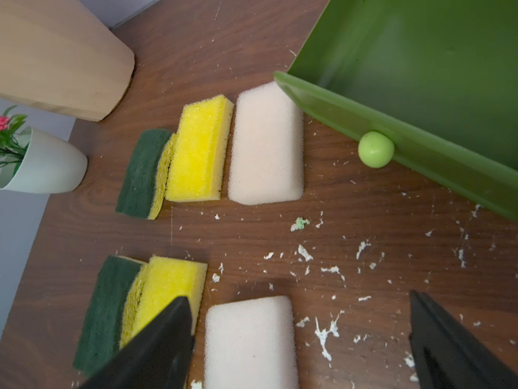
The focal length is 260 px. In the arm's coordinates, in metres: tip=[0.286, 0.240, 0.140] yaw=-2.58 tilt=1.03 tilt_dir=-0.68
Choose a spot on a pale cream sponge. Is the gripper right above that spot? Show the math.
Pale cream sponge: pixel (250, 330)
Where the gripper would land: (368, 309)
Error right in the image ≈ -0.087 m
Error up in the image ≈ -0.015 m
Image right, in the arm's axes = (cos(yaw), sin(yaw)) = (cos(-2.58), sin(-2.58)) = (-0.846, -0.533)
Image up, in the arm's axes = (-sin(yaw), cos(yaw)) = (0.533, -0.846)
Move = error right × image right + error up × image up = -0.087 × (-0.846, -0.533) + (-0.015) × (0.533, -0.846) = (0.066, 0.059) m
New position = tip + move = (0.286, 0.240) + (0.066, 0.059) = (0.352, 0.299) m
Length of the move = √(0.066² + 0.059²) = 0.089 m
Lined up (within 0.02 m)? 0.089 ≥ 0.02, so no
